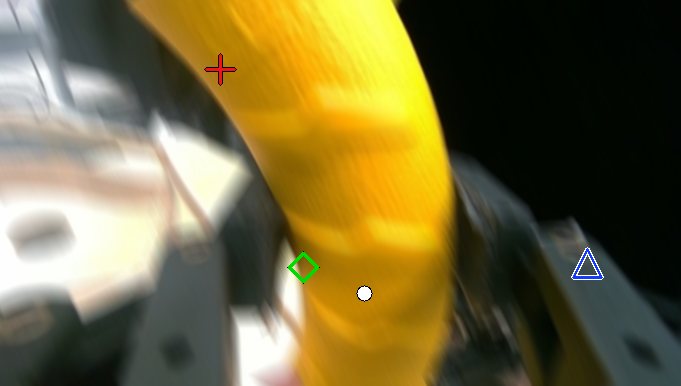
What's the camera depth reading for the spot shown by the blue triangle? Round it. 7 centimetres
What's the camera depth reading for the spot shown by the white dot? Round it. 9 centimetres
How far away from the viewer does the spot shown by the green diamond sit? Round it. 9 centimetres
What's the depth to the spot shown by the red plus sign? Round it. 7 centimetres
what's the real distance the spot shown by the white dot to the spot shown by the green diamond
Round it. 2 centimetres
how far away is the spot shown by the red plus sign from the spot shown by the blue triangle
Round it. 8 centimetres
